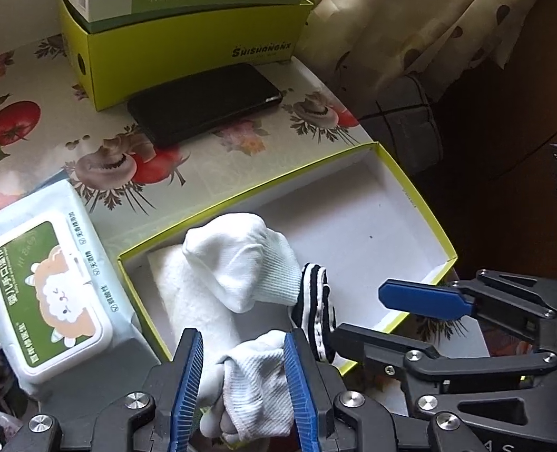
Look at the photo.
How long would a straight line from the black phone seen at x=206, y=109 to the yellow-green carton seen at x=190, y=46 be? 0.074 meters
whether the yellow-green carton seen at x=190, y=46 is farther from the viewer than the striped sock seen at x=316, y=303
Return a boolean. true
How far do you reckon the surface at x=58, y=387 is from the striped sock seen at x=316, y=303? 0.176 meters
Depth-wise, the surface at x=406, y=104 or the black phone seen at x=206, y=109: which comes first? the black phone seen at x=206, y=109
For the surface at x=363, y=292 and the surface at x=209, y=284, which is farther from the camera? the surface at x=363, y=292
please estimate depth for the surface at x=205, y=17 0.270 meters
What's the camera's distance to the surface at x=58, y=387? 0.133 meters
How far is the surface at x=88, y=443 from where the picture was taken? 0.057 meters
